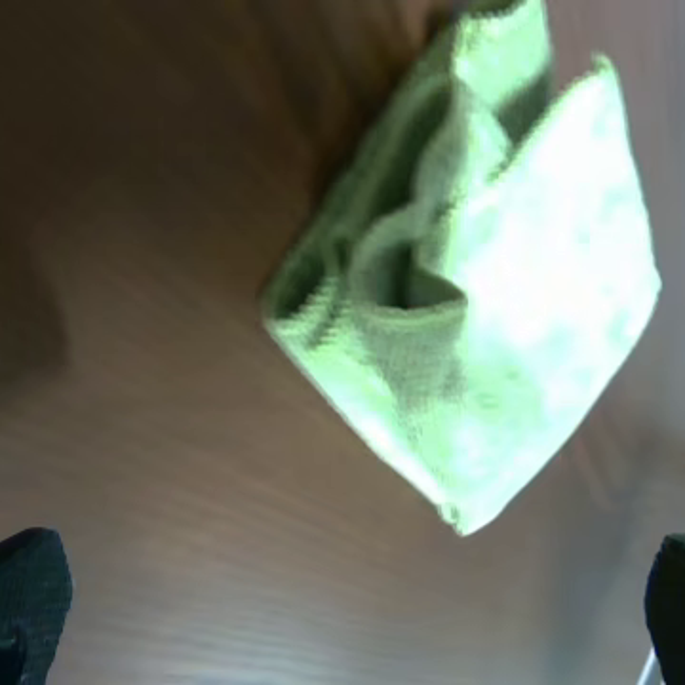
Along the gripper's forward direction, how far do the fingertips have left to the cloth at pixel (463, 292)? [inches]
=> Around 2.8 inches
From the jaws, how far left or right is the cloth at pixel (463, 292)? [inches]
=> Right by 1.1 inches
How much up-down offset separates the cloth at pixel (463, 292) from the TCP's approach line in the tool frame? [inches]
=> Up by 0.7 inches
